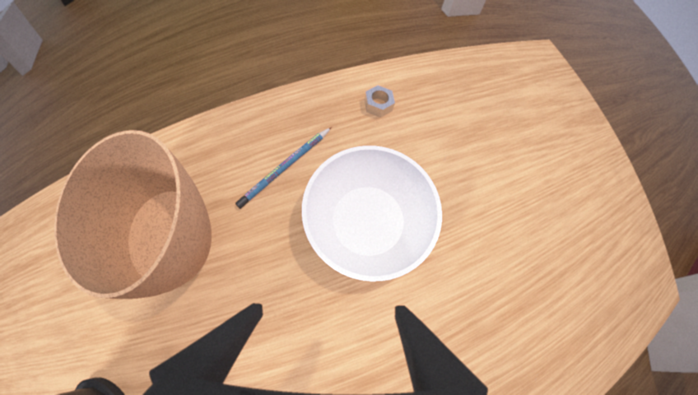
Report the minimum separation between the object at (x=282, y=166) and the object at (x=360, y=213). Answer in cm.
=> 4.7 cm
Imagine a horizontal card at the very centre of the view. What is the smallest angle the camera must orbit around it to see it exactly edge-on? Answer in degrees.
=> 70 deg
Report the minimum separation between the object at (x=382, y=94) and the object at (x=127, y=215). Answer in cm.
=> 20.5 cm
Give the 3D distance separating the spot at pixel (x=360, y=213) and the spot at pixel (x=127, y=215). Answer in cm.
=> 25.9 cm
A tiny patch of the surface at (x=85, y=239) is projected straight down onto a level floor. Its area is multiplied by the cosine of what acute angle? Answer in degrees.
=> 85 deg
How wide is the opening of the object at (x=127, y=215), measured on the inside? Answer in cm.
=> 13.3 cm
